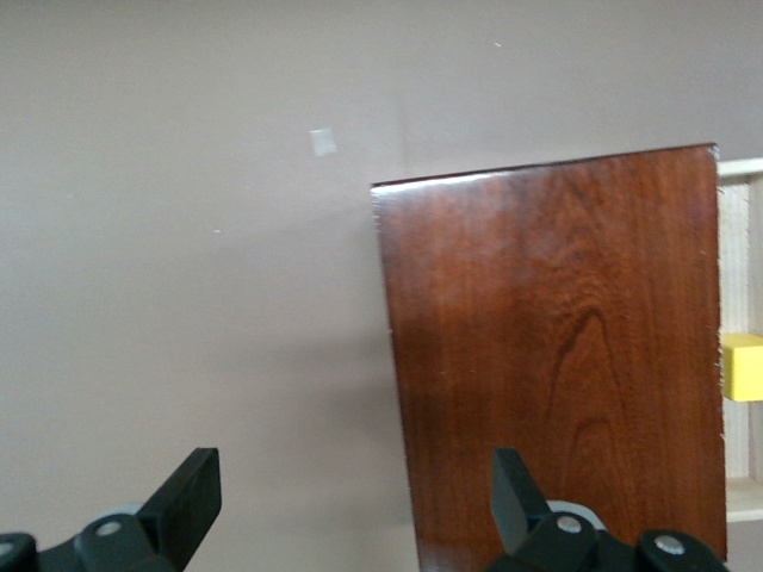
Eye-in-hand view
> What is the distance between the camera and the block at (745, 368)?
The depth is 40.2cm.
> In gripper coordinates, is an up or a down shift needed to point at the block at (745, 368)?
It's down in the gripper's frame.
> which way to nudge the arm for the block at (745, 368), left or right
Pretty sure it's right.
